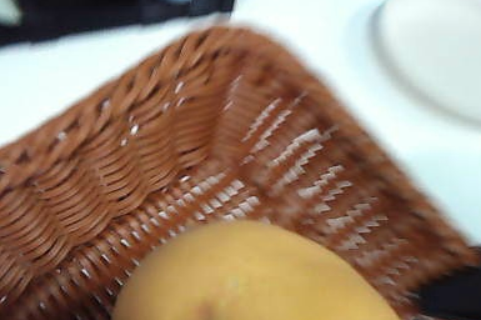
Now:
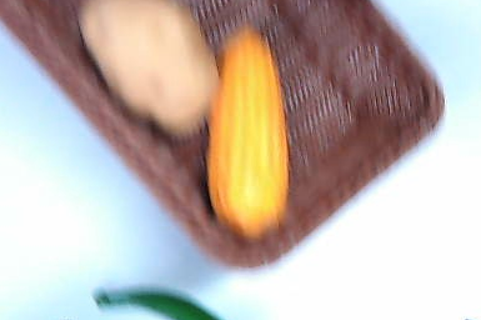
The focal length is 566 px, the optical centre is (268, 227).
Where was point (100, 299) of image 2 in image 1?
out of view
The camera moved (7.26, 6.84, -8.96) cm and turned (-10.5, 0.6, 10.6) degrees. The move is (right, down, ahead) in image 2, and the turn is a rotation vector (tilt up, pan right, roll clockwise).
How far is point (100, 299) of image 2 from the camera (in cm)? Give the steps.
In image 1: out of view, so can't triangulate
Depth by eye ≈ 41.5 cm
